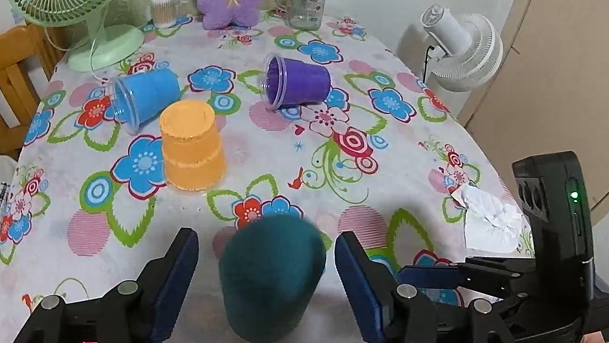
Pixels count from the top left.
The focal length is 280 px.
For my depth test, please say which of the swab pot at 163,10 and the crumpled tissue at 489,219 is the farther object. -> The swab pot is more distant.
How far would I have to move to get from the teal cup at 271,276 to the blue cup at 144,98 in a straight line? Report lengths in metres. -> Roughly 0.270 m.
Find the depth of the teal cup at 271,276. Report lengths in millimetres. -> The depth is 128 mm.
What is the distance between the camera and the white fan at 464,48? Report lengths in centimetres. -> Its depth is about 62.6 cm.
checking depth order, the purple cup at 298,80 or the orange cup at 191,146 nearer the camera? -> Looks like the orange cup.
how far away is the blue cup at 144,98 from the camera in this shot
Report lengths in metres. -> I'd say 0.311 m.
